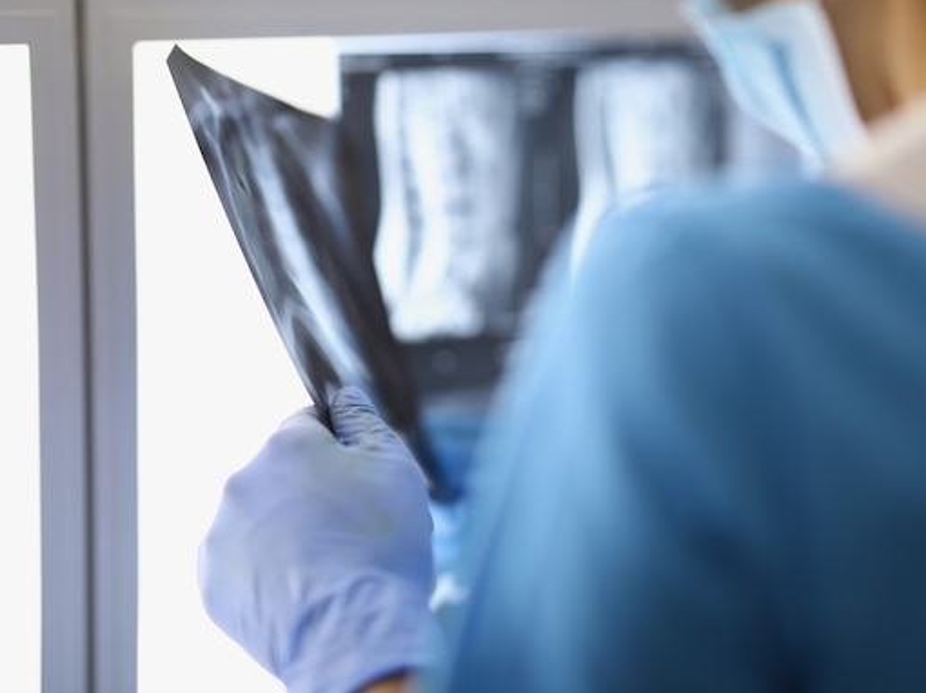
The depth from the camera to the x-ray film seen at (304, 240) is 106 centimeters.
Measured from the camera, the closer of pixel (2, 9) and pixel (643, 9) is pixel (2, 9).
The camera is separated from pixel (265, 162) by 106 centimeters.
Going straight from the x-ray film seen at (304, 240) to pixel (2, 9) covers 17 centimeters.
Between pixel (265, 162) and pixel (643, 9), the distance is 24 centimeters.
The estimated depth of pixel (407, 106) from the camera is 114 centimeters.
